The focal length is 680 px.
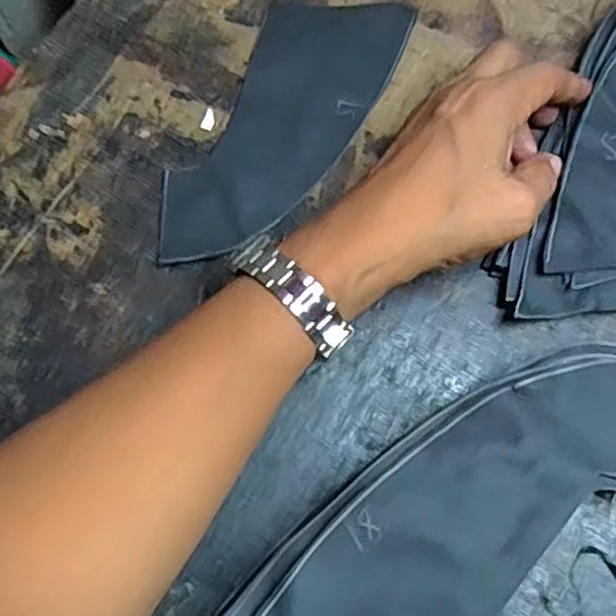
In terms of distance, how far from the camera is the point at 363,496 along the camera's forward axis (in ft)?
0.833

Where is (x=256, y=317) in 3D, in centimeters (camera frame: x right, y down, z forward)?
(-1.9, 0.3, 25.1)

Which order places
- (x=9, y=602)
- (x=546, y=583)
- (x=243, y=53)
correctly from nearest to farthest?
(x=9, y=602) → (x=546, y=583) → (x=243, y=53)

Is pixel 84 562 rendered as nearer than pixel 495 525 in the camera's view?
Yes

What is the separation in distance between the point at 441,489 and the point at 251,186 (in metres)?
0.162

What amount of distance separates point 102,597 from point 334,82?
0.820 ft

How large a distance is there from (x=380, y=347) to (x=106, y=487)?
0.133m

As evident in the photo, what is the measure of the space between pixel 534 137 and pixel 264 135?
0.437 ft

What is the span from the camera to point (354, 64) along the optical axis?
34.2 cm

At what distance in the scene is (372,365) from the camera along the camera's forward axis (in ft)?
0.998

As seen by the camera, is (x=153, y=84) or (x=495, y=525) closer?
(x=495, y=525)

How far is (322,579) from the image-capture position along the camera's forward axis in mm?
247

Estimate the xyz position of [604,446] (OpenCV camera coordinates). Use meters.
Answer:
(0.115, 0.053, 0.259)

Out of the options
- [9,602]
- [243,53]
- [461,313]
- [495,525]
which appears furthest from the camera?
[243,53]

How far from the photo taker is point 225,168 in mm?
325

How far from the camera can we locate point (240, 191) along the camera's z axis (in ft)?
1.050

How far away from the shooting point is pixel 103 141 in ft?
1.083

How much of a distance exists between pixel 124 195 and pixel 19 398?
0.102m

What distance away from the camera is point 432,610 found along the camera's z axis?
0.245m

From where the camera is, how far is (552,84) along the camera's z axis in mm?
282

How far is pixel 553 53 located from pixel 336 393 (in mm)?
212

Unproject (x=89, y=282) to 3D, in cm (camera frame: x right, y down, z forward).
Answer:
(-9.9, -1.2, 31.2)

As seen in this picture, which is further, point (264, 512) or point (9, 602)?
point (264, 512)
